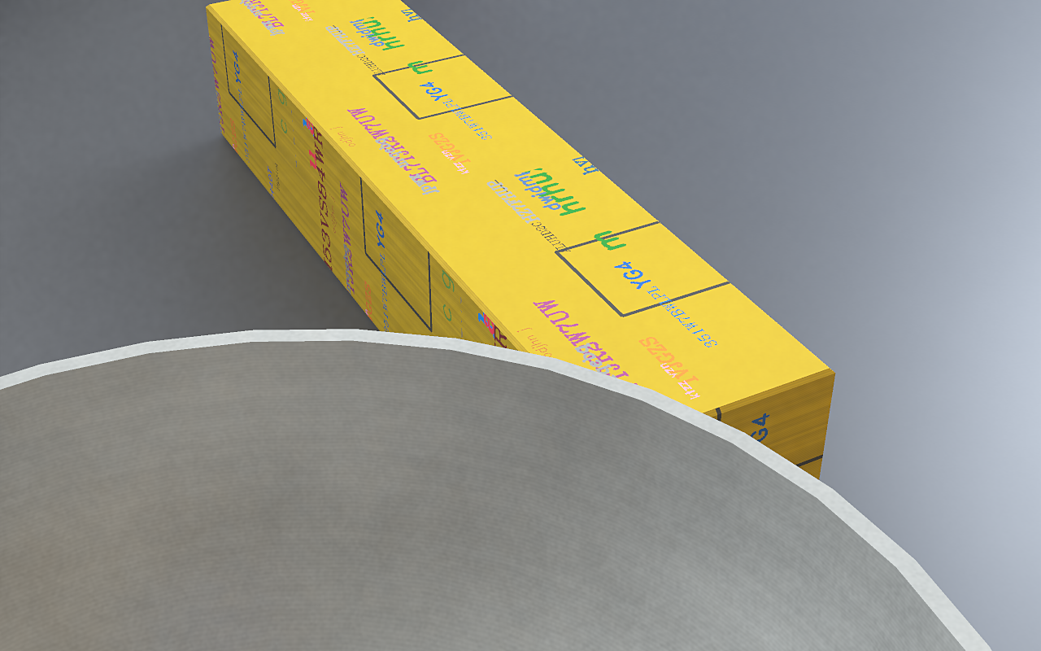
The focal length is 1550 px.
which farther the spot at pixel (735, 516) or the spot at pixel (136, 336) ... the spot at pixel (136, 336)
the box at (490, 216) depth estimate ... 12.0 inches
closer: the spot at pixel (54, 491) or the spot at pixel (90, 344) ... the spot at pixel (54, 491)
